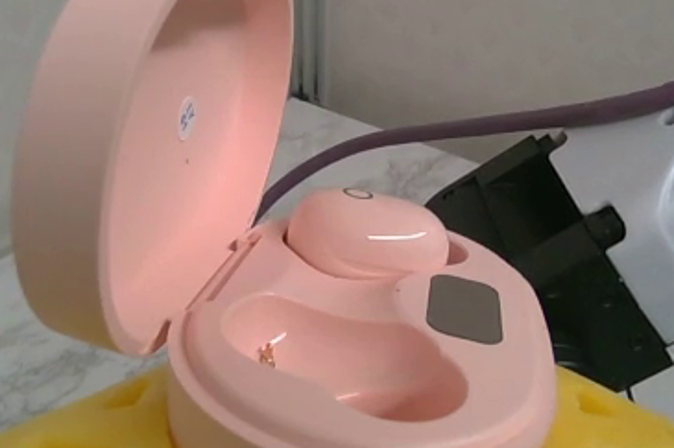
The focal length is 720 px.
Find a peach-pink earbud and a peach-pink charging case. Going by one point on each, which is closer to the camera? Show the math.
Peach-pink earbud: at (351, 233), depth ≈ 8.7 cm
Peach-pink charging case: at (361, 441), depth ≈ 5.6 cm
Compare the depths: 5.6 < 8.7
Answer: peach-pink charging case
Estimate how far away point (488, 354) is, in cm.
7.1
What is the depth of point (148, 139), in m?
0.078
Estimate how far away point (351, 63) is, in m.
0.940
